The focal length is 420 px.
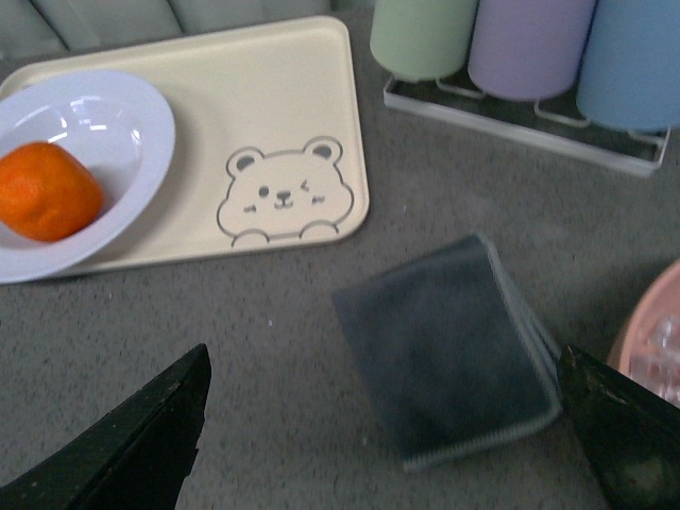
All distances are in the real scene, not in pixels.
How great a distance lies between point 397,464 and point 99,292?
0.859 ft

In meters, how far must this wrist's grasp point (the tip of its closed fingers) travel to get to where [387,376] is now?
0.181

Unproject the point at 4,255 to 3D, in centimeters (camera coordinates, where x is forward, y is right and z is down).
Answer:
(32.5, -26.0, -0.4)

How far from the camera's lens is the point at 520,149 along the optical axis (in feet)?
1.141

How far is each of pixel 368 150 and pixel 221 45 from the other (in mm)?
225

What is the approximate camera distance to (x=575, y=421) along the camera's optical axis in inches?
3.67

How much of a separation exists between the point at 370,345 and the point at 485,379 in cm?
7.5

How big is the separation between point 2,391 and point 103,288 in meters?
0.099

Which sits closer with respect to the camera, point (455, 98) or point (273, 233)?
point (273, 233)

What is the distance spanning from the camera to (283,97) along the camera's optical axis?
40.8 centimetres

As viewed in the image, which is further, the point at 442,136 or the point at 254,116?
the point at 254,116

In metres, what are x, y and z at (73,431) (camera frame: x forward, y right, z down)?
(0.290, -0.185, 0.119)

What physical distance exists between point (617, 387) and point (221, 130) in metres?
0.387

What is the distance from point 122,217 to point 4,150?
0.172 metres

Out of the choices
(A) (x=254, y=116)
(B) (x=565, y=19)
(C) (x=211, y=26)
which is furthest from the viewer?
(C) (x=211, y=26)

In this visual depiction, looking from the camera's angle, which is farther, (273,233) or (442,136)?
(442,136)

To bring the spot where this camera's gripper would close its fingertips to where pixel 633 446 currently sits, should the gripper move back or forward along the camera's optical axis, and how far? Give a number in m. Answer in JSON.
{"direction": "back", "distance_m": 0.023}

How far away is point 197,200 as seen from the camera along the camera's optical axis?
1.196 feet

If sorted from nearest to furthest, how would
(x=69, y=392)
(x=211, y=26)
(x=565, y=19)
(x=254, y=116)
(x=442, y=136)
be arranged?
(x=565, y=19) → (x=69, y=392) → (x=442, y=136) → (x=254, y=116) → (x=211, y=26)

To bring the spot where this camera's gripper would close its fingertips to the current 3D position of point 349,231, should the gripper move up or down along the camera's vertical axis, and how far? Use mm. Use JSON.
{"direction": "up", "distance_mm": 45}

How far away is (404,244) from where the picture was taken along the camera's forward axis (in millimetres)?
322

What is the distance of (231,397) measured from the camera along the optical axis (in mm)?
287

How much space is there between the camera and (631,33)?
0.239m

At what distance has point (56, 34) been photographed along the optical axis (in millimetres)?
490

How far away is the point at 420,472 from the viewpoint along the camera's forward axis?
0.252 m

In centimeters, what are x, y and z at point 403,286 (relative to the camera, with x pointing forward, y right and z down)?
(29.1, 4.3, 1.8)

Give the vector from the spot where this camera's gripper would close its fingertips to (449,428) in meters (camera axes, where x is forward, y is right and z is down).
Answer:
(0.153, 0.058, 0.079)
